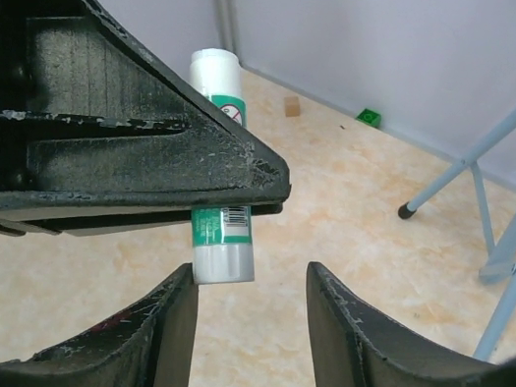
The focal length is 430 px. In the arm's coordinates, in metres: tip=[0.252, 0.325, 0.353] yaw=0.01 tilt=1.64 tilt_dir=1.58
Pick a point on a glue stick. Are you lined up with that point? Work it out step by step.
Glue stick: at (221, 225)
Spot straight below the gripper: (252, 272)
Gap right in the image ~ -0.007 m
Gap up in the image ~ -0.003 m
Image right, in the arm's axes = (cos(yaw), sin(yaw)) = (cos(0.01), sin(0.01)) = (1.000, 0.010)
Image up, in the arm's axes = (-sin(yaw), cos(yaw)) = (-0.010, 1.000)
Move = gap right * image right + gap up * image up = -0.007 * (1.000, 0.010) + (-0.003) * (-0.010, 1.000) = (-0.007, -0.003) m
Target = tip + move = (0.252, 0.325) + (-0.007, -0.003) = (0.245, 0.322) m
Distance to move = sqrt((-0.007)**2 + (-0.003)**2) = 0.008 m
Lined up (within 0.02 m)? 0.008 < 0.02, so yes
